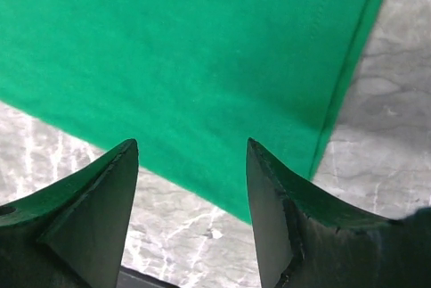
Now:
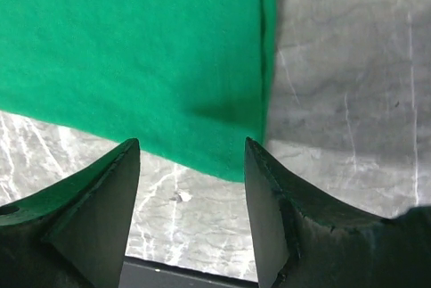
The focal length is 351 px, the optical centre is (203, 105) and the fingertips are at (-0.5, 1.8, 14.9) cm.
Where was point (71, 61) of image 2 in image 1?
[147, 111]
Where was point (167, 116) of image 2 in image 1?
[221, 169]
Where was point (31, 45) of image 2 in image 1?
[114, 89]
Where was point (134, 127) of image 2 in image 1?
[189, 172]
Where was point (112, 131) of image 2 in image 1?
[168, 172]
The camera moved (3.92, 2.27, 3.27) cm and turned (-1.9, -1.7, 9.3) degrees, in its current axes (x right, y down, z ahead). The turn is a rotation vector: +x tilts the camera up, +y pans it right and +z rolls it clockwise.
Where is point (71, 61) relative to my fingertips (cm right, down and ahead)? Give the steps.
Same point in image 1: (147, 111)
Lens distortion: small
Without the rotation = (147, 111) rotated by (1.9, 1.7, -9.3) degrees = (158, 107)
Parallax in x = 158 - 71 = 87 px
Pixels from centre = 158 - 203 = -45 px
Depth = (focal length · move right - pixels from centre · move ahead) / parallax = (351 · 3.92 - (-45) · 3.27) / 87 = (1375.92 - (-147.15)) / 87 = 1523.07 / 87 = 17.5 cm
Right of the camera = (x - centre x) · depth / focal length = (71 - 203) · 17.5 / 351 = -6.6 cm
Down from the camera = (y - centre y) · depth / focal length = (61 - 105) · 17.5 / 351 = -2.2 cm
From the fingertips = (right, down, depth) - fingertips = (-6.6, -2.2, 17.5) - (-0.5, 1.8, 14.9) = (-6.1, -4.0, 2.6) cm
Would closing now pinch that exact spot? no
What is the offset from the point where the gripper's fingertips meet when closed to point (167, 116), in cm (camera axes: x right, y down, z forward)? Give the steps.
Same point in image 1: (221, 169)
Lens distortion: small
Without the rotation = (221, 169) rotated by (1.9, 1.7, -9.3) degrees = (240, 153)
Parallax in x = 240 - 167 = 73 px
Pixels from centre = 240 - 203 = 37 px
Depth = (focal length · move right - pixels from centre · move ahead) / parallax = (351 · 3.92 - 37 · 3.27) / 73 = (1375.92 - 120.99) / 73 = 1254.93 / 73 = 17.2 cm
Right of the camera = (x - centre x) · depth / focal length = (167 - 203) · 17.2 / 351 = -1.8 cm
Down from the camera = (y - centre y) · depth / focal length = (116 - 105) · 17.2 / 351 = 0.5 cm
From the fingertips = (right, down, depth) - fingertips = (-1.8, 0.5, 17.2) - (-0.5, 1.8, 14.9) = (-1.3, -1.3, 2.3) cm
Would closing now pinch that exact spot? no
